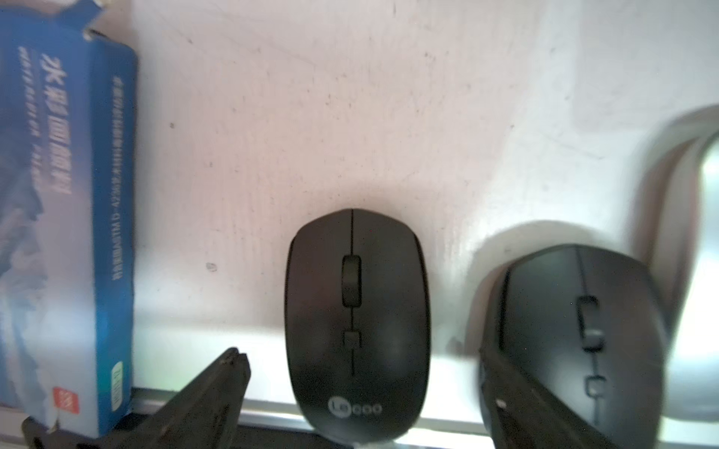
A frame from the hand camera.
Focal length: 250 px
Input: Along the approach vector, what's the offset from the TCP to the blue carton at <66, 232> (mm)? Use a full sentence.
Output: The blue carton at <66, 232> lies ahead of the gripper tips, along the gripper axis, by 30 mm.
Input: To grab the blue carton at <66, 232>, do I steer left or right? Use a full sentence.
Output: Relative to the end effector, the blue carton at <66, 232> falls on the left.
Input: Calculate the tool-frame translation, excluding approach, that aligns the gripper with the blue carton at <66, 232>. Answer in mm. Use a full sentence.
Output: To center the blue carton at <66, 232> on the tool axis, the gripper moves 123 mm left and 36 mm up.
